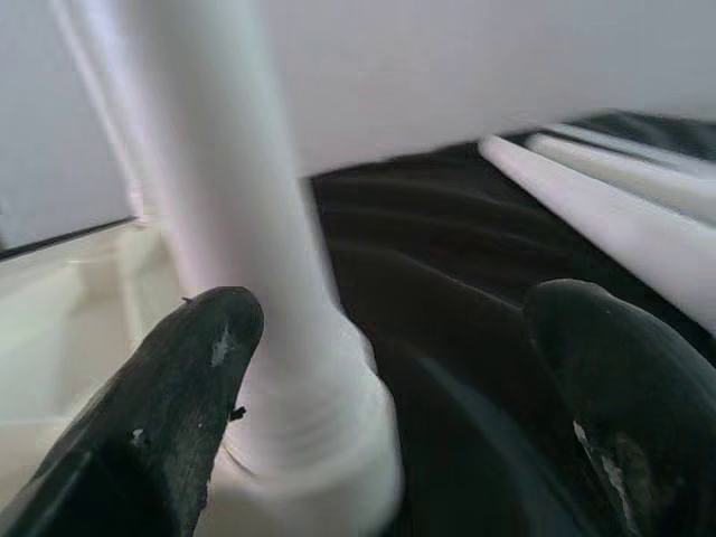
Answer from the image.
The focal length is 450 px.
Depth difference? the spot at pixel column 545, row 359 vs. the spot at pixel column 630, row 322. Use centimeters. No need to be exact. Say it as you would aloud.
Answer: two centimetres
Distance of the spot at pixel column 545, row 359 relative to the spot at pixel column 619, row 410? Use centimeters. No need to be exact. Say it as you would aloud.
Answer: three centimetres
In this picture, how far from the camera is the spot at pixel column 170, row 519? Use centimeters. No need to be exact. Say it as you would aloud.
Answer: six centimetres
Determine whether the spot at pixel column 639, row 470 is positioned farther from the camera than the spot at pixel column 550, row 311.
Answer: no
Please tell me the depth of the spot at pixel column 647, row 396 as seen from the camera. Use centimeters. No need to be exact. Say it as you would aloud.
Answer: six centimetres
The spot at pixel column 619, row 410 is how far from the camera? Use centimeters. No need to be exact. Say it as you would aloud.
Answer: seven centimetres
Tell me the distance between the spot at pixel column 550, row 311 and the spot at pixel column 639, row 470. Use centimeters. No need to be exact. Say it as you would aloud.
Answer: three centimetres
